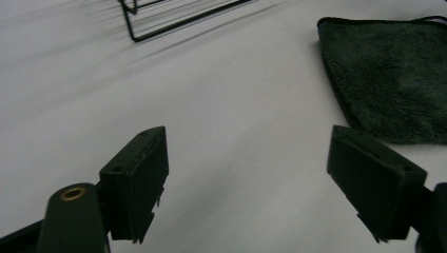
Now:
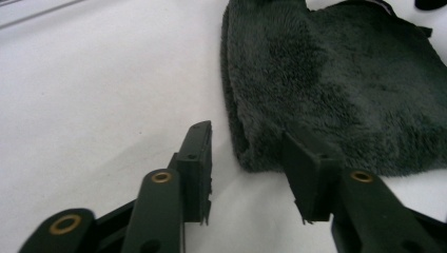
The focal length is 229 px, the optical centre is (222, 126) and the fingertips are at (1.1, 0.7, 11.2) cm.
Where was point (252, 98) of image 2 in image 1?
[360, 78]
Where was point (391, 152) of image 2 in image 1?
out of view
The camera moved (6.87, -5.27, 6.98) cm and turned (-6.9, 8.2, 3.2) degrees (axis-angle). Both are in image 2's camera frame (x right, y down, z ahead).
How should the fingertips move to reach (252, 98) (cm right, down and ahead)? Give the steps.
Match in image 1: (360, 78)
Lens distortion: small
Corrected for the turn = (360, 78) rotated by (6.9, -8.2, -3.2) degrees = (319, 46)
Shift in x = 319 - 252 = 67 px
Pixels from centre = 319 - 222 = 97 px
Depth = (focal length × move right - pixels from centre × move ahead) / shift = (229 × 6.87 - 97 × 6.98) / 67 = (1573.23 - 677.06) / 67 = 896.17 / 67 = 13.4 cm
Right of the camera = (x - centre x) × depth / focal length = (252 - 222) × 13.4 / 229 = 1.8 cm
Down from the camera = (y - centre y) × depth / focal length = (98 - 126) × 13.4 / 229 = -1.6 cm
From the fingertips = (right, down, depth) - fingertips = (1.8, -1.6, 13.4) - (1.1, 0.7, 11.2) = (0.7, -2.3, 2.2) cm
Between the fingers? no
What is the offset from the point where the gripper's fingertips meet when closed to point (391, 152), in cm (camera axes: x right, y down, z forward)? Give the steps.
Match in image 1: out of view, so can't triangulate
Estimated depth ≈ 12.3 cm
Right of the camera = (x - centre x) × depth / focal length = (391 - 222) × 12.3 / 229 = 9.1 cm
Down from the camera = (y - centre y) × depth / focal length = (152 - 126) × 12.3 / 229 = 1.4 cm
From the fingertips = (right, down, depth) - fingertips = (9.1, 1.4, 12.3) - (1.1, 0.7, 11.2) = (8.0, 0.7, 1.1) cm
Between the fingers? no
